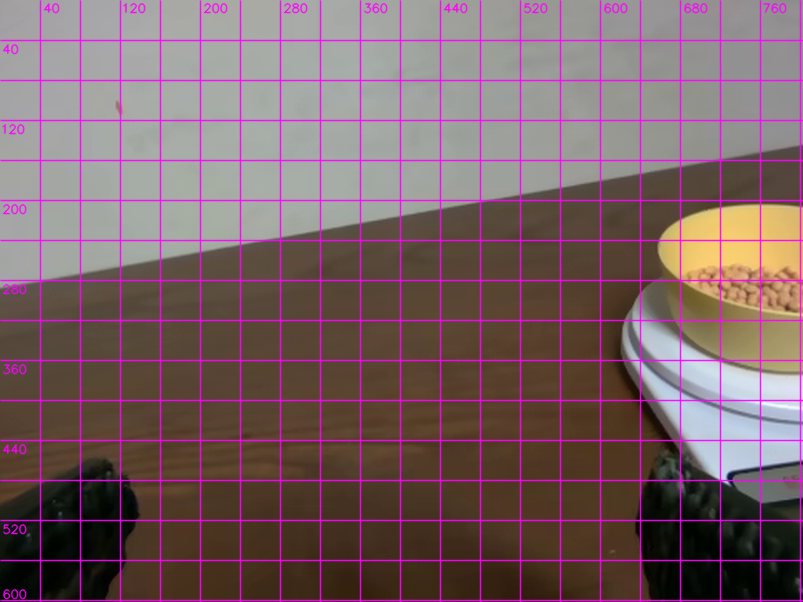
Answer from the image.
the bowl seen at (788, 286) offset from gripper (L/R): 23.8 cm to the right
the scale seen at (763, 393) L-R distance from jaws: 18.6 cm to the right
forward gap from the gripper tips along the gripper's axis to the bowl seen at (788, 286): 22.2 cm
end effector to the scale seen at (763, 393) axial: 15.0 cm
